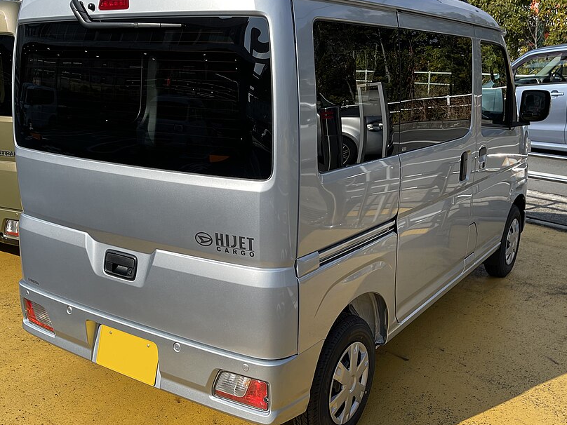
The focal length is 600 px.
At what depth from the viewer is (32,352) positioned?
3634mm

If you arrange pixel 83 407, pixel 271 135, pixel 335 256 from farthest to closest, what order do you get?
pixel 83 407
pixel 335 256
pixel 271 135

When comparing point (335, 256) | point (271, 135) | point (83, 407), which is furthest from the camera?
point (83, 407)

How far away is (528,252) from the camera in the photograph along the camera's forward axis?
5738mm

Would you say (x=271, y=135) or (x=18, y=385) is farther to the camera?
(x=18, y=385)

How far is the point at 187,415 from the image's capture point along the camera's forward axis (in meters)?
3.05

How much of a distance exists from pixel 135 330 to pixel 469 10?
286 cm

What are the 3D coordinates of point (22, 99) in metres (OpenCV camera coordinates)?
(-1.27, -0.55, 2.90)

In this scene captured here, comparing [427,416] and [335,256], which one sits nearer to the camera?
[335,256]

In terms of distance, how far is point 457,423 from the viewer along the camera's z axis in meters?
3.06

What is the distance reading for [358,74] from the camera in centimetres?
263

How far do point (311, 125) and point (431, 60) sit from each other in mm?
1380

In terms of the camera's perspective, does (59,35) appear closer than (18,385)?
Yes

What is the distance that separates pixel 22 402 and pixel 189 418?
2.91 ft

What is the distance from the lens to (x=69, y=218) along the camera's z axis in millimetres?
2710

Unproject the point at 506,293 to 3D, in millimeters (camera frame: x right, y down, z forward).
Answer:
(1750, 636, 4774)

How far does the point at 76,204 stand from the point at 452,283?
8.08ft

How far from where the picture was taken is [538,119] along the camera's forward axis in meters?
4.50

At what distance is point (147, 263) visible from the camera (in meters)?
2.48

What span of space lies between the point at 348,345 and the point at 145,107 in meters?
1.37

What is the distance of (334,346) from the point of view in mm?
2602

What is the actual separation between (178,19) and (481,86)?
241 centimetres

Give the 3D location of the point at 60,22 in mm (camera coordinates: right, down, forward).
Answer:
(-983, -841, 2613)
